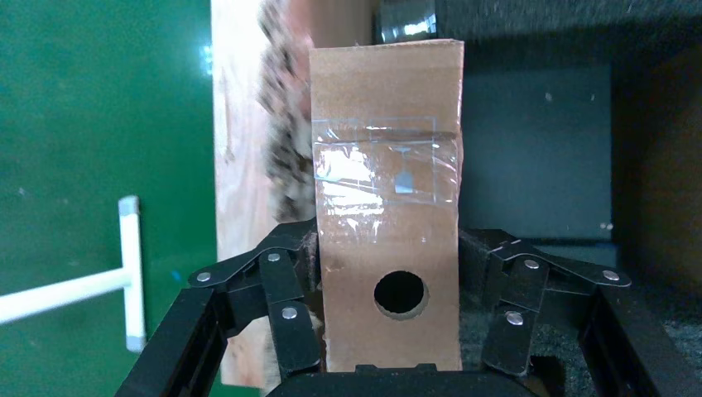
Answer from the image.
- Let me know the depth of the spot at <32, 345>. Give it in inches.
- Around 21.0 inches.
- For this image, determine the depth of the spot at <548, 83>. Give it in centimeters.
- Around 35.7 centimeters.
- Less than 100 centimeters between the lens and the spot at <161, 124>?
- Yep.
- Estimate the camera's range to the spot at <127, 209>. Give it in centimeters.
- Around 44.2 centimeters.
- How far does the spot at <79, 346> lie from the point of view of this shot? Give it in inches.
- Around 20.2 inches.
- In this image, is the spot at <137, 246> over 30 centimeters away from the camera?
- Yep.
